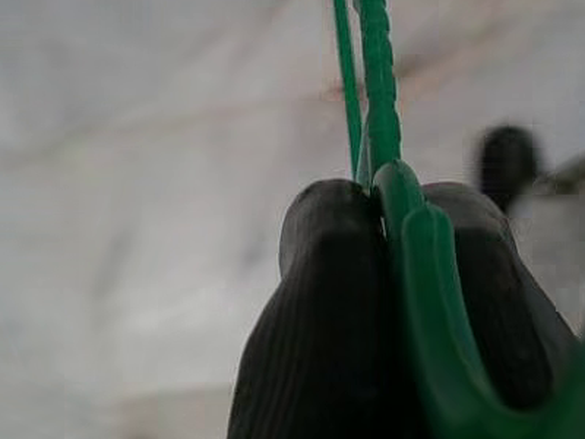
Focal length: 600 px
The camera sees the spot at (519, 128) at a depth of 58 cm.
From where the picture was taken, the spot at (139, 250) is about 70 cm away.
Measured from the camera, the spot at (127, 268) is 71 cm away.
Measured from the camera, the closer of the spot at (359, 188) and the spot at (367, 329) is the spot at (367, 329).
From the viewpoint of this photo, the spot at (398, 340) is 7 cm away.
